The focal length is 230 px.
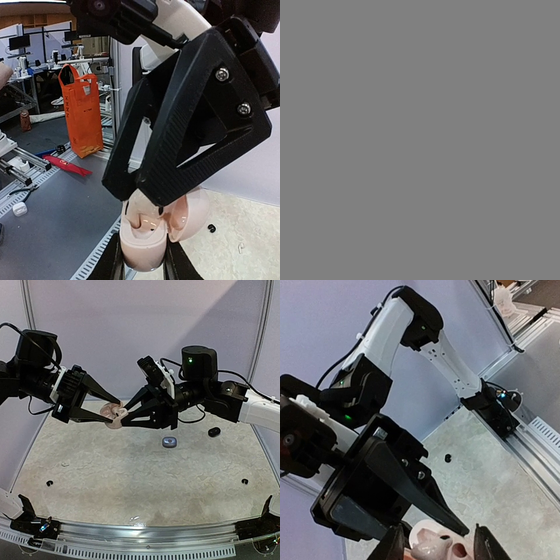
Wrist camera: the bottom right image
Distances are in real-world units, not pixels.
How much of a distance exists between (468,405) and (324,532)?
0.750 m

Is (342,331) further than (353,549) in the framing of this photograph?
No

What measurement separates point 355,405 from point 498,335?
0.707 meters

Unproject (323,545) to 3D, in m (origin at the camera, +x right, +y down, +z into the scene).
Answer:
(-0.383, 0.484, 0.741)

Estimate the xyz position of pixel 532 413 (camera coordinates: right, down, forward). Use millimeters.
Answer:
(317, -18, 588)

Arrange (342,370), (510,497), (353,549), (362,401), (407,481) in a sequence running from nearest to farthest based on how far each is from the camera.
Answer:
(407,481), (362,401), (342,370), (510,497), (353,549)

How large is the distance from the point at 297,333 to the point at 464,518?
2.345 ft

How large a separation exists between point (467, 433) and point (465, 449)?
0.191ft

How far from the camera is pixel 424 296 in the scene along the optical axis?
0.640 m

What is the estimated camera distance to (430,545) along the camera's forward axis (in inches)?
3.86

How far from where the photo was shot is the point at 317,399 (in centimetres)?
22.3

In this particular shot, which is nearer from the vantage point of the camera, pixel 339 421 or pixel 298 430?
pixel 298 430

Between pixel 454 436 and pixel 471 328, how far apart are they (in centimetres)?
37.9

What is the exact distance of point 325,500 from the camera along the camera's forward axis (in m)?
0.150

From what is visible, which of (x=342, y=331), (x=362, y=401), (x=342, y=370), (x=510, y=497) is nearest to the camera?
(x=362, y=401)

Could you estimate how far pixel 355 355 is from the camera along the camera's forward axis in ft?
0.987

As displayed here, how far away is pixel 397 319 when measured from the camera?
0.362 m

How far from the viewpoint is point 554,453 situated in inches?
18.79

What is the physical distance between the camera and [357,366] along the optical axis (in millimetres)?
262

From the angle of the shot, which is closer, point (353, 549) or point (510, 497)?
point (510, 497)

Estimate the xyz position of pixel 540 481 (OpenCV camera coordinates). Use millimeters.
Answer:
(280, 143, 464)

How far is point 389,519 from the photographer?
0.497ft

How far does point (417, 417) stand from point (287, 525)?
2.138 ft
